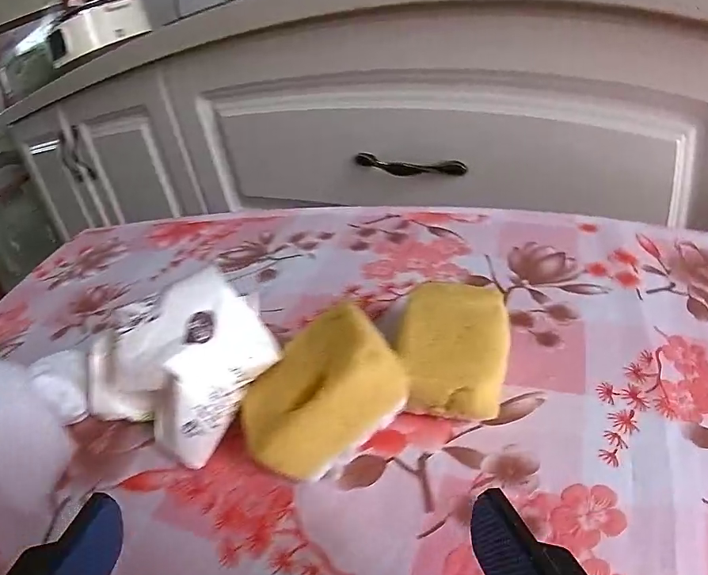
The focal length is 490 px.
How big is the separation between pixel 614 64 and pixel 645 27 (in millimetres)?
45

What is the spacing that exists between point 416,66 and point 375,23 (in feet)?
0.19

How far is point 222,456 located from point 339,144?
0.41 metres

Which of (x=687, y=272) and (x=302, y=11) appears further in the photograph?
(x=302, y=11)

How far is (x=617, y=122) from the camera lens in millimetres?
354

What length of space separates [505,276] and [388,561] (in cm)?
19.1

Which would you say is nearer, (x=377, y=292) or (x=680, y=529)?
(x=680, y=529)

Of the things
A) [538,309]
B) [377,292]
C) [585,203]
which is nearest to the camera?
[538,309]

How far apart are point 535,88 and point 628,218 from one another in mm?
139

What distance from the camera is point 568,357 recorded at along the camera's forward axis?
22.5 centimetres

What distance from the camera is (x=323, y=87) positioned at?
0.51m

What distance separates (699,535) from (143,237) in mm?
483

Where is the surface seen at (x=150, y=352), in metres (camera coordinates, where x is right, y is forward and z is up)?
(-0.079, 0.177, -0.024)

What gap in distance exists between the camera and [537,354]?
231 millimetres

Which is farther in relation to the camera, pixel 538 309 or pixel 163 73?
pixel 163 73

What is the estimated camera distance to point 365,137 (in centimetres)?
51.5

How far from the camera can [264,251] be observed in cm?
36.9

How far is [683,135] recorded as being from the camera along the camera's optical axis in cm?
32.2

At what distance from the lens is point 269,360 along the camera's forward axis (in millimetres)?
192

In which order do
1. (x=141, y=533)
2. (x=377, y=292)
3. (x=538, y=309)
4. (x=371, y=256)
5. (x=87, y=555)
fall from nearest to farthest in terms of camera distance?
(x=87, y=555) → (x=141, y=533) → (x=538, y=309) → (x=377, y=292) → (x=371, y=256)

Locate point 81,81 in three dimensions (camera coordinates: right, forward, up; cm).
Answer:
(-44.9, 70.0, 38.0)

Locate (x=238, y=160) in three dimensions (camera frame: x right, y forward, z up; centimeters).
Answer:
(-15.3, 64.6, 17.9)

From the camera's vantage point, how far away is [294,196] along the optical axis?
0.63 metres
